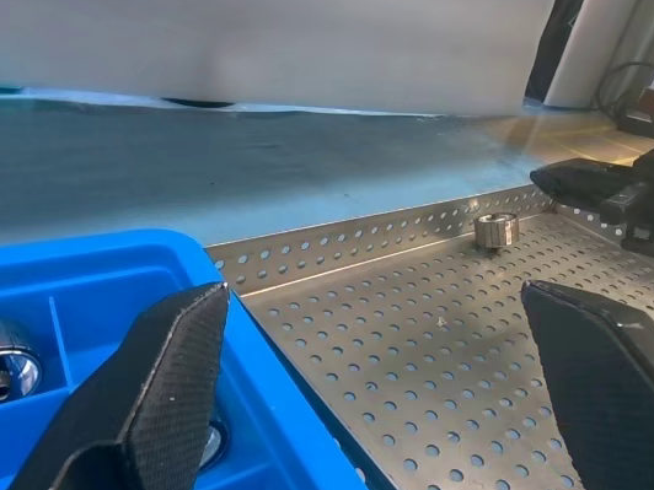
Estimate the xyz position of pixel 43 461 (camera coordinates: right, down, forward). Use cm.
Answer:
(-3.4, 2.6, 5.6)

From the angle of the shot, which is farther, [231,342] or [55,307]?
[55,307]

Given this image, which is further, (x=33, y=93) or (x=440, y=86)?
(x=440, y=86)

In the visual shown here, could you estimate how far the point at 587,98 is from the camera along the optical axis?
94.7 cm

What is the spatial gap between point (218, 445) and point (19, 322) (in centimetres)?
9.8

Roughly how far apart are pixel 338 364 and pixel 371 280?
0.290ft

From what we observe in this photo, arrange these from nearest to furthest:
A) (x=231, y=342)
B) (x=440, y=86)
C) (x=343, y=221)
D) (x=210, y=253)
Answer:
(x=231, y=342) < (x=210, y=253) < (x=343, y=221) < (x=440, y=86)

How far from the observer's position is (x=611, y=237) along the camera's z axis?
0.450 metres

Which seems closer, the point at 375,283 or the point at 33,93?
the point at 375,283

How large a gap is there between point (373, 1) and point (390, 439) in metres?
0.563

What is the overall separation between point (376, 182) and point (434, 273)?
157mm

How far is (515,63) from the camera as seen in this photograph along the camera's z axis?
78.4 cm

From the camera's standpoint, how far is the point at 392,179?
0.494 meters

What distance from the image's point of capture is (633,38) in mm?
921

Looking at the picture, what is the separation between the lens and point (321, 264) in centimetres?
32.2

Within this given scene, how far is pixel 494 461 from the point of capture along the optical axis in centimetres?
21.7

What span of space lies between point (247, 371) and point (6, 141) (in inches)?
15.17

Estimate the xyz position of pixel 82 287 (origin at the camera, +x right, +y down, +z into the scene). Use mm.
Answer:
(-104, 19, 203)

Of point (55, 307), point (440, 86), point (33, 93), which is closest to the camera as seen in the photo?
point (55, 307)

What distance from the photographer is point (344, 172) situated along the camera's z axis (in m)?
0.491

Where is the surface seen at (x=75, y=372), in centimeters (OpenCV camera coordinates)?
(-11.2, 5.7, 21.0)

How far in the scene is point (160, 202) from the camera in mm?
372

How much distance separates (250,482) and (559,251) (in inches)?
14.27
